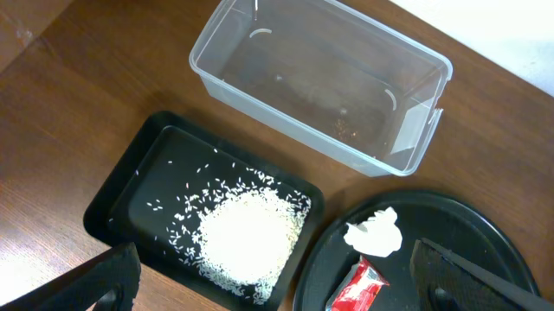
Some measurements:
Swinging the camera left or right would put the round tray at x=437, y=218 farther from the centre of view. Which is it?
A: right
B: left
B: left
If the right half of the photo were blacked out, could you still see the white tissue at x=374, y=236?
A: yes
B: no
B: no
